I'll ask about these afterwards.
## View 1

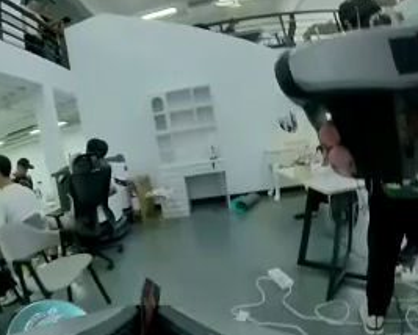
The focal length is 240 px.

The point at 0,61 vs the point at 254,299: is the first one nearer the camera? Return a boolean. false
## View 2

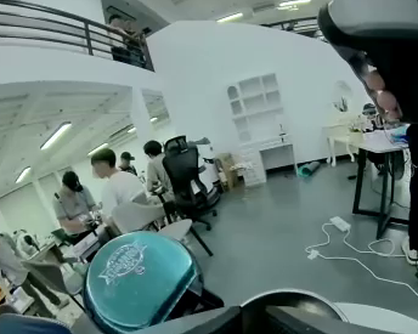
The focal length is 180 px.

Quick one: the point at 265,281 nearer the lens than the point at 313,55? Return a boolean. true
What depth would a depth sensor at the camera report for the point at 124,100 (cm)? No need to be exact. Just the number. 425
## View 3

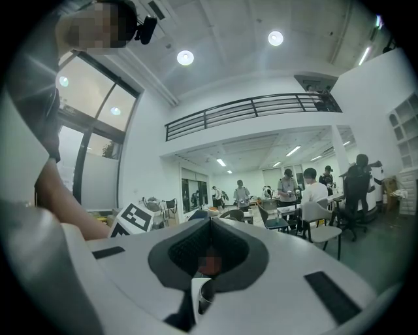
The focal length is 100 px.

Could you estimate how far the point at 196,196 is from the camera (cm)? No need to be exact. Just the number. 616
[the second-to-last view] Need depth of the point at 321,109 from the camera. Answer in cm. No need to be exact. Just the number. 329
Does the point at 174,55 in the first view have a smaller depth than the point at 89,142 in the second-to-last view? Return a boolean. true
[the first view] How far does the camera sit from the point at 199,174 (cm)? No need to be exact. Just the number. 394
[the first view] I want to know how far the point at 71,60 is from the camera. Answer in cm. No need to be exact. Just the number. 397
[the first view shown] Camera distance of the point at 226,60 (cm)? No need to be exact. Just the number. 395
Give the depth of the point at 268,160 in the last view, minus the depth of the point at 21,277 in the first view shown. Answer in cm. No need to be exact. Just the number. 465
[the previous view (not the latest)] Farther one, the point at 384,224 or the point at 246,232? point at 246,232
